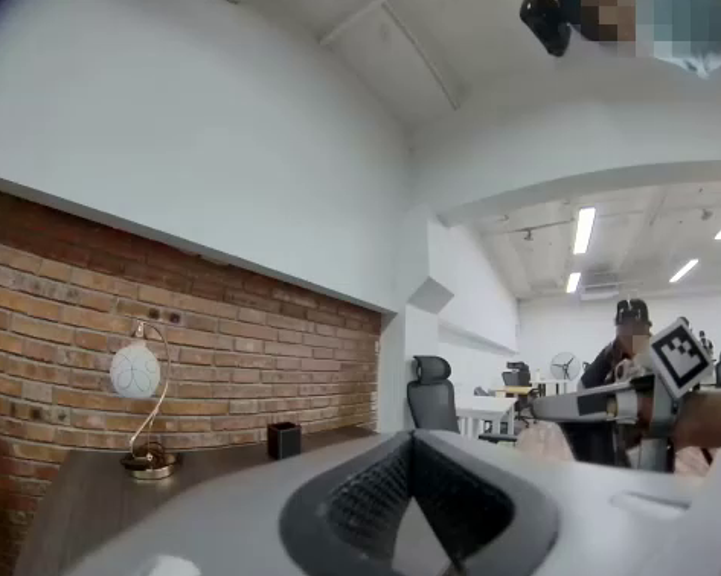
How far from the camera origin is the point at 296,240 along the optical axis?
37.35 inches

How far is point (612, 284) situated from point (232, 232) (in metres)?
6.12

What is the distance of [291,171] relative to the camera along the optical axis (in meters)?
0.98

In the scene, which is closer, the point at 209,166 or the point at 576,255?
the point at 209,166

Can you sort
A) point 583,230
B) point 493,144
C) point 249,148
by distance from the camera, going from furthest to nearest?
point 583,230, point 493,144, point 249,148

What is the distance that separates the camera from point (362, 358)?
1265 mm

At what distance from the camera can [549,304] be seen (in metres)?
4.27

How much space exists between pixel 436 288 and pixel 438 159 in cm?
106.1

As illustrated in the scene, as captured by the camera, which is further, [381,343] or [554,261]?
[554,261]

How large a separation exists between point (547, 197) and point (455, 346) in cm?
170.7

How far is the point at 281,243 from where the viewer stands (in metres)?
0.90

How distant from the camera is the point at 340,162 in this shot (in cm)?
122.2

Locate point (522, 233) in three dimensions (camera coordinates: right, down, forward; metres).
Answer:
(2.397, -0.904, 2.953)

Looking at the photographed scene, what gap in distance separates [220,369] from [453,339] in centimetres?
217.8

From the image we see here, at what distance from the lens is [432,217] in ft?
4.83

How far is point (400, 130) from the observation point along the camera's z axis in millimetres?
1845

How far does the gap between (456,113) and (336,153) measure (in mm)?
1305

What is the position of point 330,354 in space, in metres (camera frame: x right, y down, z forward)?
(-0.158, 0.327, 1.122)

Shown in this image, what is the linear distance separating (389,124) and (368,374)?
1913 mm

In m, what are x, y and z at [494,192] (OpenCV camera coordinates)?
(0.790, -0.612, 1.225)

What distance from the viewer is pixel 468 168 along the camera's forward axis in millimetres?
1414

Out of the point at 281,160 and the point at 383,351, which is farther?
the point at 383,351

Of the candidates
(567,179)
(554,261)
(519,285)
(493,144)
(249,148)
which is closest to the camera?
(249,148)
